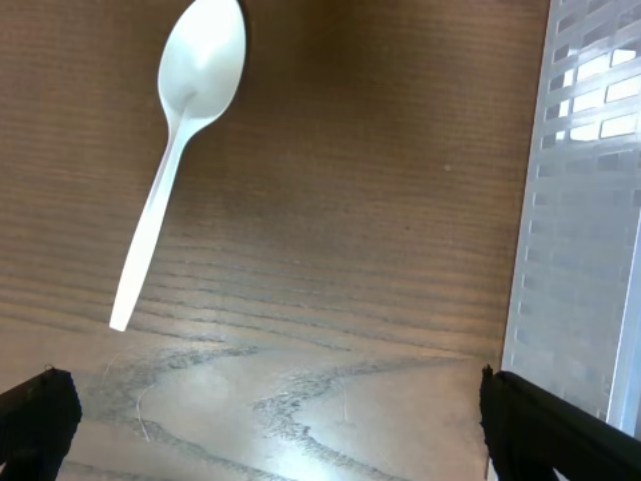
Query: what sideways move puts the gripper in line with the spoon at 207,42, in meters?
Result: Left by 0.031 m
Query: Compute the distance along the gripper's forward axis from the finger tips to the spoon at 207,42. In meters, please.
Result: Around 0.153 m
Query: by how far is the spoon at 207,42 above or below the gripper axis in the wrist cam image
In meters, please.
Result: Up by 0.067 m
